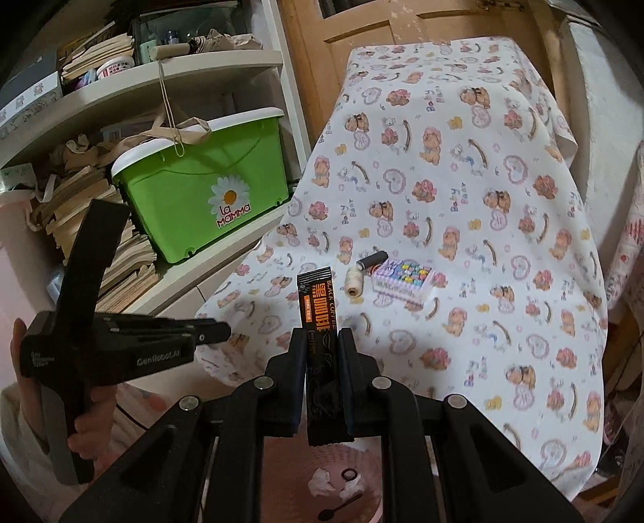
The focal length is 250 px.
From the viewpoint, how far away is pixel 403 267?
313 mm

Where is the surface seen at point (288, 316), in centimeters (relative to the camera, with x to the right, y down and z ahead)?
(-4.4, 6.0, 32.2)

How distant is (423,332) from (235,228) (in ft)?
1.653

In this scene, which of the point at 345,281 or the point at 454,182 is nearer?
the point at 454,182

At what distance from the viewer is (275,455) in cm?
36.3

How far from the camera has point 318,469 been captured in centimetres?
44.3

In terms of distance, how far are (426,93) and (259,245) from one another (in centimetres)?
40.4

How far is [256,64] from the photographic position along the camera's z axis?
42.5cm

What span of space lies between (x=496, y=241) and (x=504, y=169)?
0.096 m

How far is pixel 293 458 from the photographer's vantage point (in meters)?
0.399

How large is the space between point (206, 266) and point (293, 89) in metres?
0.499

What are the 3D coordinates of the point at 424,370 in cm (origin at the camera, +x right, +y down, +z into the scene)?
(10.0, 9.7, 21.4)

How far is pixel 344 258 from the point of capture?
40.3cm

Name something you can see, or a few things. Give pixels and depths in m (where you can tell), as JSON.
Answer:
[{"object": "cream thread spool", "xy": [354, 280]}, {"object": "green daisy-marked tub", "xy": [209, 189], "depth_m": 0.483}, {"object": "bear-print cloth", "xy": [463, 193], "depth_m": 0.264}, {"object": "small purple box", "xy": [405, 282], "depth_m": 0.291}, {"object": "dark spool", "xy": [372, 260], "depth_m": 0.346}]

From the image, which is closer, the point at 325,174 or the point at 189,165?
the point at 325,174

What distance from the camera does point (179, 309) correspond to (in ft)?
1.492

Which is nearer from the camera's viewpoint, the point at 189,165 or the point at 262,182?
the point at 189,165

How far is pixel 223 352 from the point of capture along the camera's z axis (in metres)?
0.295
